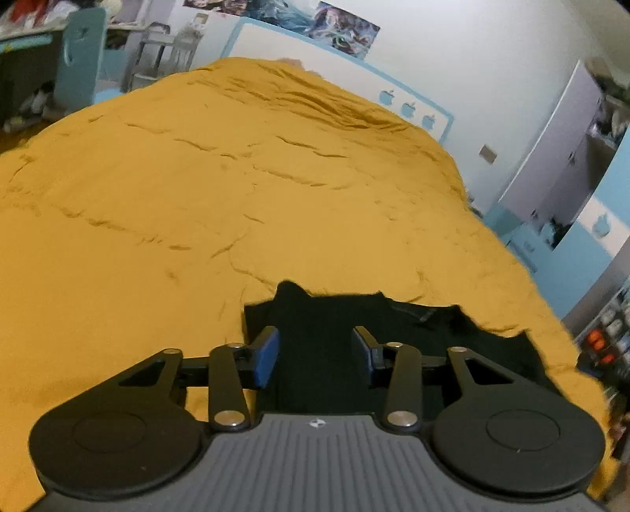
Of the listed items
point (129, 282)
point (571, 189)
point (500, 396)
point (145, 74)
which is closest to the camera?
point (500, 396)

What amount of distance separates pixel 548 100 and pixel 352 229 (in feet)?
8.282

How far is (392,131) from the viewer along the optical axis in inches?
62.88

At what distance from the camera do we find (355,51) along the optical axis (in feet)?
5.198

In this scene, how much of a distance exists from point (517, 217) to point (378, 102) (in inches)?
55.23

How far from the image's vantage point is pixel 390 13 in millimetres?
1415

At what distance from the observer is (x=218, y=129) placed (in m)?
0.689

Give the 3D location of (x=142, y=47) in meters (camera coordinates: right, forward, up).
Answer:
(-0.993, 1.113, 1.219)

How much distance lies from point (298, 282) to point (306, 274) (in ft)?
0.082

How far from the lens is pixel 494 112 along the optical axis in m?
1.799

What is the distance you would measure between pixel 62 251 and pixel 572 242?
2.282 m

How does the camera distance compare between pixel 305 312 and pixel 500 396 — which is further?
pixel 305 312

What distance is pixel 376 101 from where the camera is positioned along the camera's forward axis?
5.788 feet

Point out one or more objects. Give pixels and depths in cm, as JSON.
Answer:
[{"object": "small black garment", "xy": [393, 327], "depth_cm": 36.7}, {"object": "mustard-yellow bedspread", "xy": [236, 177], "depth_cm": 52.5}]

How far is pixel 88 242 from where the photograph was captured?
0.246 meters

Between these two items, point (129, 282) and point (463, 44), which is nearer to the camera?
point (129, 282)

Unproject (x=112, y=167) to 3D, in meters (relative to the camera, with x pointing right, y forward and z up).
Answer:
(-0.319, 0.362, 0.152)

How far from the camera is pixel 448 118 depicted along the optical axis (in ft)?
6.019
